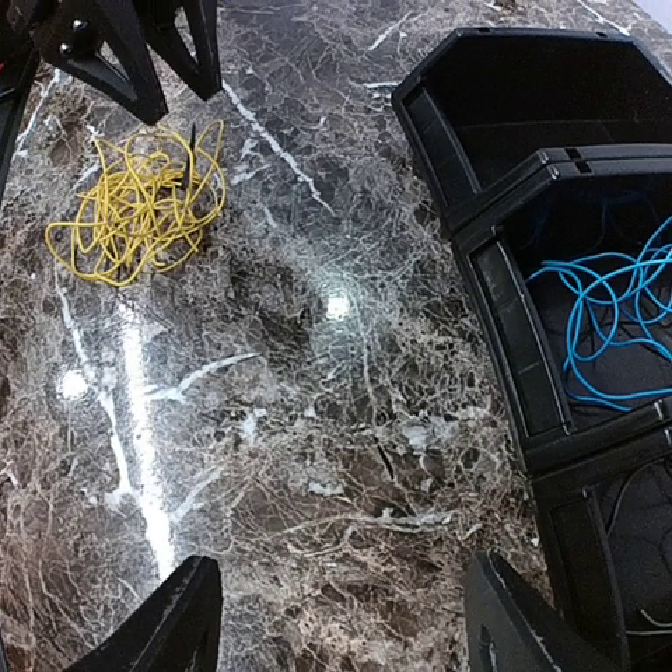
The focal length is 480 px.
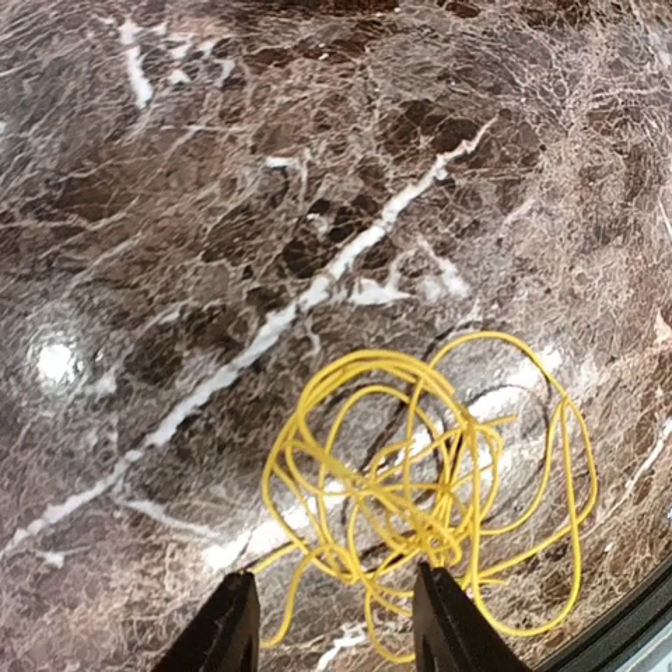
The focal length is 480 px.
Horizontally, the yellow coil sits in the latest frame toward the right.
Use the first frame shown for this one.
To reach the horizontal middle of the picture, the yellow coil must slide right.
